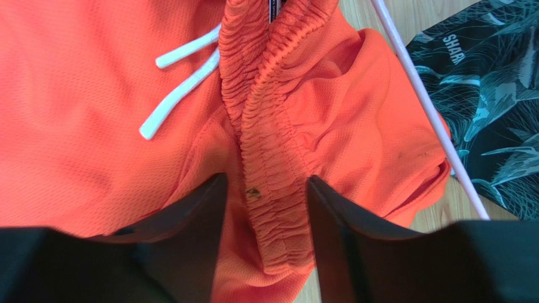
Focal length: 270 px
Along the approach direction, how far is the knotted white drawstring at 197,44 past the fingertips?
About 45 mm along the axis.
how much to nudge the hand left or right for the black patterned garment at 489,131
Something like 203 mm right.
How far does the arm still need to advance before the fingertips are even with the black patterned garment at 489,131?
I'd say 86 mm.
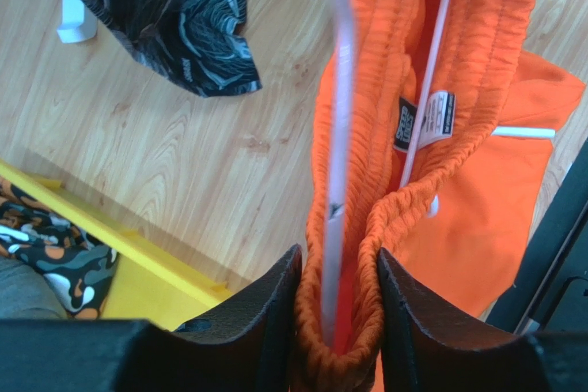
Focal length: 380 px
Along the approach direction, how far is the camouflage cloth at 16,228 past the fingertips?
About 150 mm along the axis.
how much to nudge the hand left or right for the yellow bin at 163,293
Something like 202 mm left.
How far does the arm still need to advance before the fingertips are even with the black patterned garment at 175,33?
I'd say 297 mm.
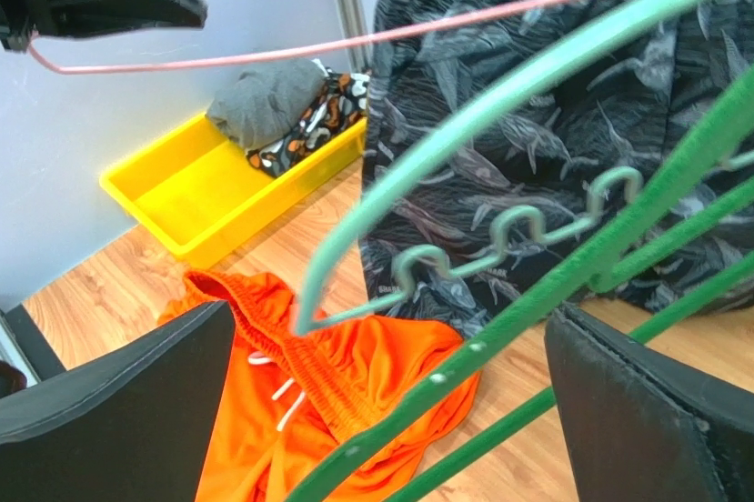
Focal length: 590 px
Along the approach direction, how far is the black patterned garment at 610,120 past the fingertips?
About 293 mm along the axis.
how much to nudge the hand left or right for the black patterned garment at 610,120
Something like 178 mm right.
